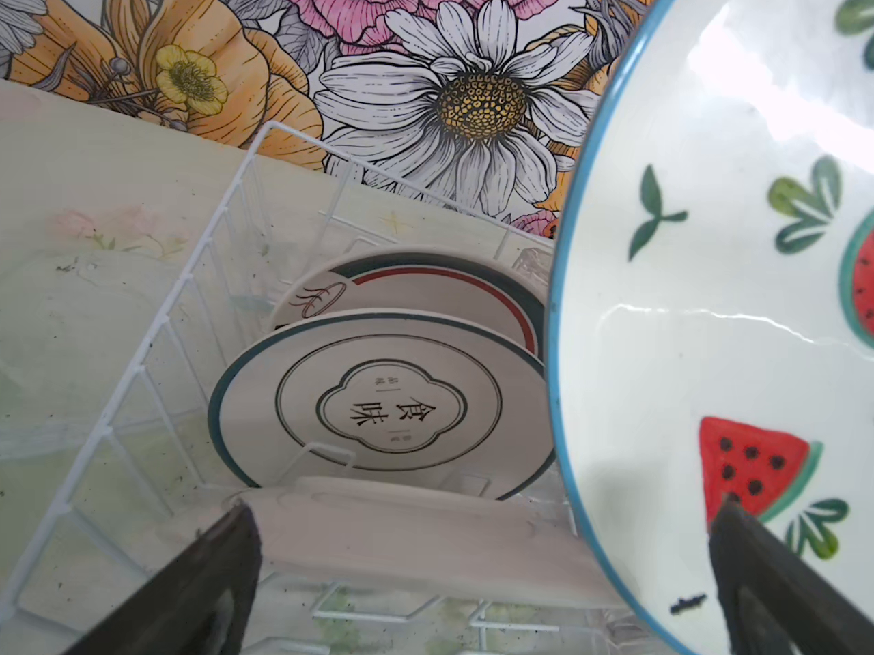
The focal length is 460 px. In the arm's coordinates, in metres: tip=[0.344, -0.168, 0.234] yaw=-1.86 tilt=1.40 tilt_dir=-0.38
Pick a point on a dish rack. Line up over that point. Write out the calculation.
Dish rack: at (333, 638)
Where the gripper would land: below the image
Offset right in the image ≈ 0.025 m
Offset up in the image ≈ 0.042 m
Image right, in the arm's axes = (cos(yaw), sin(yaw)) = (cos(-1.86), sin(-1.86)) = (-0.285, -0.958)
Image up, in the arm's axes = (-sin(yaw), cos(yaw)) = (0.958, -0.285)
Move = offset right × image right + offset up × image up = 0.025 × (-0.285, -0.958) + 0.042 × (0.958, -0.285) = (0.033, -0.036) m
Goal = tip + move = (0.344, -0.168) + (0.033, -0.036) = (0.377, -0.204) m
Length of the move = √(0.033² + (-0.036)²) = 0.049 m
Already lined up (within 0.02 m)? 0.049 ≥ 0.02, so no
